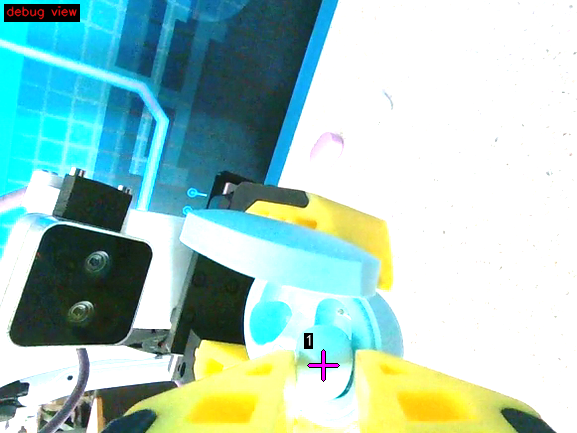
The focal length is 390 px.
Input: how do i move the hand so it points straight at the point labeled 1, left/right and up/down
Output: left: 0.0 cm, then up: 0.2 cm
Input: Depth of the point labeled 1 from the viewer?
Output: 9.2 cm
